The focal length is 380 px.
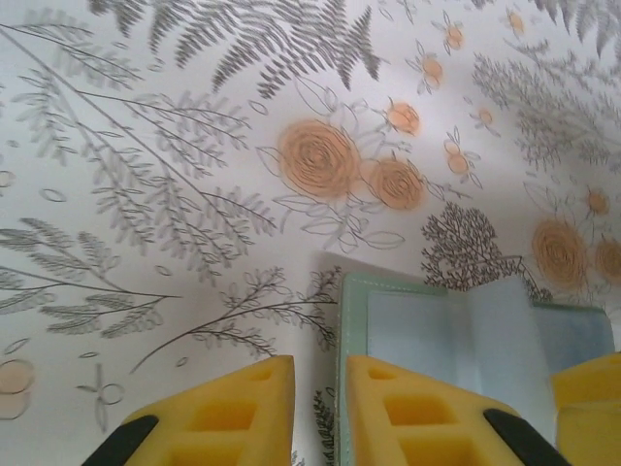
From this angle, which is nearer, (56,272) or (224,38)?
(56,272)

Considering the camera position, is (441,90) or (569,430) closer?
(569,430)

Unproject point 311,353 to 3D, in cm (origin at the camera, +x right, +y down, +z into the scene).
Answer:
(-0.1, 4.8, 15.0)

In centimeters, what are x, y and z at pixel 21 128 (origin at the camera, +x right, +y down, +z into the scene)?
(-10.8, -3.9, 13.9)

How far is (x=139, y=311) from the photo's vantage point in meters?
0.14

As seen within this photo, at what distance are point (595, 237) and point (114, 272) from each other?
0.26 metres

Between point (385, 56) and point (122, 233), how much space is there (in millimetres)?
163

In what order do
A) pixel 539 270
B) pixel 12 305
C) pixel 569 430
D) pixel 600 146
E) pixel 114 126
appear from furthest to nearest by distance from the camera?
pixel 600 146 → pixel 539 270 → pixel 114 126 → pixel 12 305 → pixel 569 430

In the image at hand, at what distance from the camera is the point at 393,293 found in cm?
16.5

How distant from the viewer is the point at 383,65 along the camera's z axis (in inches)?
8.13

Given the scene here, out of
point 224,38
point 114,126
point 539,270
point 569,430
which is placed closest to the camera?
point 569,430

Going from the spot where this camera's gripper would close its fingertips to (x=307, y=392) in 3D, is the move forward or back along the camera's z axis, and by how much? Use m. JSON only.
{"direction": "forward", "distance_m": 0.052}

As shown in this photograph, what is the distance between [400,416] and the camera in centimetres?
7.1

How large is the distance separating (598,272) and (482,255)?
83 mm

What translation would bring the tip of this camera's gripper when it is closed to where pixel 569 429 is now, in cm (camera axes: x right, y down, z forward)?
(6.4, 1.6, 0.3)

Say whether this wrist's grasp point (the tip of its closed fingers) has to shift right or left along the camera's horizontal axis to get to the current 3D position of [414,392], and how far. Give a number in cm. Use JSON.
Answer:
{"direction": "right", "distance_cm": 1.7}

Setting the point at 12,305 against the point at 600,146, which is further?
the point at 600,146

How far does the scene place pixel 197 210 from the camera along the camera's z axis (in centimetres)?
15.2

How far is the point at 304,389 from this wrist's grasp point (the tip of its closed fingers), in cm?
5.8

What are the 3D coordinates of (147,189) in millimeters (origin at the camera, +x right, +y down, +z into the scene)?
(-65, -17, 147)

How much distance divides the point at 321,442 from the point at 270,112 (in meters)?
0.14

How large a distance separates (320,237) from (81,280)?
0.303 feet

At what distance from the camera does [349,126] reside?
0.614ft

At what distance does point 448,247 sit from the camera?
187 millimetres

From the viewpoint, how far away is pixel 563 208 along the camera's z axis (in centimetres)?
22.1

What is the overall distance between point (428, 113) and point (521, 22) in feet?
0.41

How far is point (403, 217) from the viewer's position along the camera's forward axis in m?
0.18
